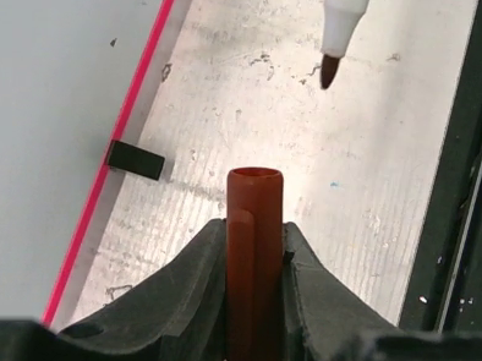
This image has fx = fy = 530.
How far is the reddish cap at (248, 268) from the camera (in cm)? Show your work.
Physical size ≈ 1.0 cm
Opposite edges: (226, 268), (281, 268)
Size in pixels = 281 - 226 = 55 px
Distance from the camera = focal length · physical size / size in pixels = 530 · 1.0 / 55 = 9.6 cm
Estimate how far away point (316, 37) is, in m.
0.293
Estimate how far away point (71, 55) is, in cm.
23.3
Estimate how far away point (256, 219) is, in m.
0.098
